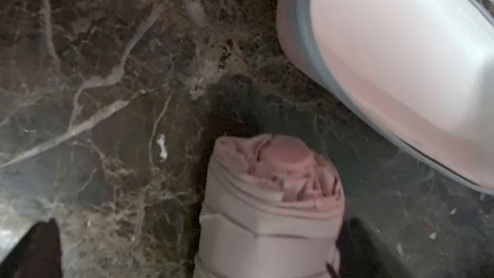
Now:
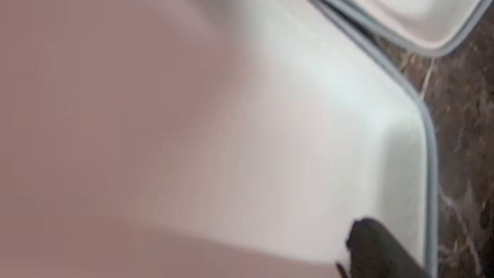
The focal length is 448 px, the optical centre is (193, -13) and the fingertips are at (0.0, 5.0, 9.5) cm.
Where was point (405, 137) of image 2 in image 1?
out of view
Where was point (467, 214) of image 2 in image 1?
out of view
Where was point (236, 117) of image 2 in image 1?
[397, 31]
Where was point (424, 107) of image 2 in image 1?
out of view
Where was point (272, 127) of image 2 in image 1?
[414, 42]
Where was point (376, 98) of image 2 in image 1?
[479, 37]
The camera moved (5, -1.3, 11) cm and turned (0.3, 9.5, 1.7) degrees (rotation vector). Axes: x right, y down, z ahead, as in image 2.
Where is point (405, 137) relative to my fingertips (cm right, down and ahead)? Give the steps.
Same point in image 1: out of view, so can't triangulate
Depth ≈ 15.5 cm
Right of the camera ≈ 7.4 cm
Down from the camera ≈ 4.9 cm
Offset = (right, down, depth) - fingertips = (7.4, 4.9, 15.5) - (0.0, 5.0, 9.5) = (7.4, -0.1, 6.0) cm
Between the fingers? no
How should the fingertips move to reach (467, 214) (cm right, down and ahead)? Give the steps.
Same point in image 1: out of view, so can't triangulate
Depth ≈ 24.4 cm
Right of the camera ≈ 15.0 cm
Down from the camera ≈ 11.7 cm
Offset = (right, down, depth) - fingertips = (15.0, 11.7, 24.4) - (0.0, 5.0, 9.5) = (15.0, 6.7, 14.9) cm
Between the fingers? no
